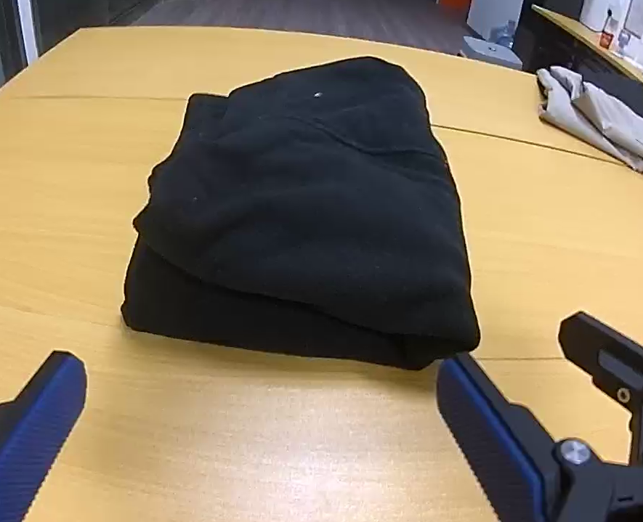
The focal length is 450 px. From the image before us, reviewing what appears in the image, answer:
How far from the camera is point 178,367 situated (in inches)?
10.52

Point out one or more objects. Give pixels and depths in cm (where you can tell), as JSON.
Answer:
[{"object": "side desk", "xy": [641, 82]}, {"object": "beige garment", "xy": [605, 118], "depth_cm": 61.9}, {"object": "black fleece garment", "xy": [307, 205], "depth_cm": 27.4}]

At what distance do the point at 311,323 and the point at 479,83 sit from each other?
0.639 m

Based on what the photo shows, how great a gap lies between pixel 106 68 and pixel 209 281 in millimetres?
508

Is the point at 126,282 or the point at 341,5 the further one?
the point at 341,5

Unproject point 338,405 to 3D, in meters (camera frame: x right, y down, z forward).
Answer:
(0.012, 0.090, 0.269)

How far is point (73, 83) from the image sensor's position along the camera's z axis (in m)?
0.535

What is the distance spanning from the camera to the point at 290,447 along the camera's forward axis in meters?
0.245

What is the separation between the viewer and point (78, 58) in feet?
1.994

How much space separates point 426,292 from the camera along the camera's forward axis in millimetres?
272

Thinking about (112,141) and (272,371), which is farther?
(112,141)

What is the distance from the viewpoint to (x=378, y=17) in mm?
3571

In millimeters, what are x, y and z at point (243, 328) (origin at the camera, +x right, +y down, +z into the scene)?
(-49, 43, 279)

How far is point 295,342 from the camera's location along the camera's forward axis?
11.22 inches

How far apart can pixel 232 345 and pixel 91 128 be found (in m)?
0.335

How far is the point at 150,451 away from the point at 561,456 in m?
0.221

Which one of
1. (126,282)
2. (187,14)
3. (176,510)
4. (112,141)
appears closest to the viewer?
(176,510)

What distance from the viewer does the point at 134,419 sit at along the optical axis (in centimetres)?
23.6
